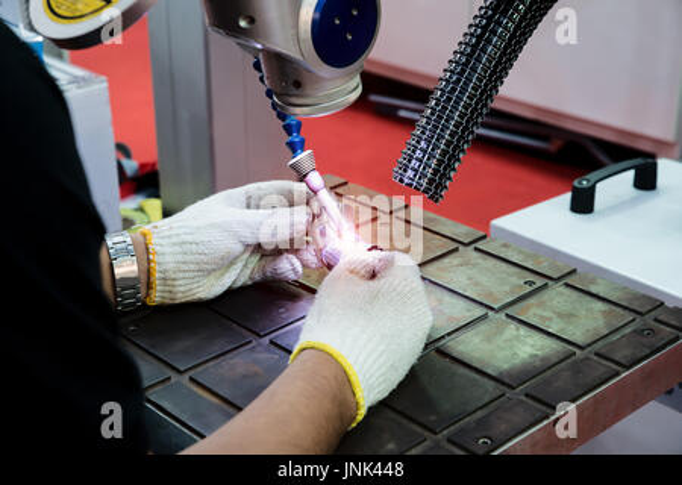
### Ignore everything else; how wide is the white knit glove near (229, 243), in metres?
0.10

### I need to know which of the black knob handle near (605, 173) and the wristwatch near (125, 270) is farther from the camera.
black knob handle

